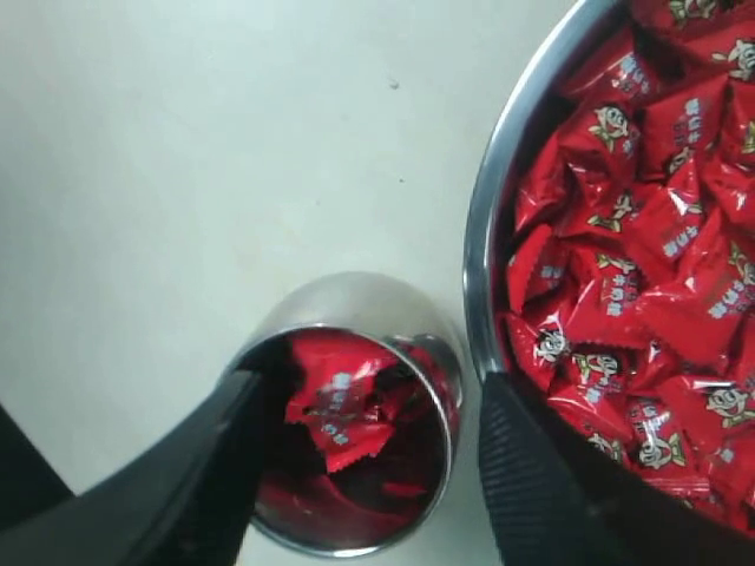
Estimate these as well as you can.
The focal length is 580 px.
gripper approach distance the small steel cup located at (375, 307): 59 mm
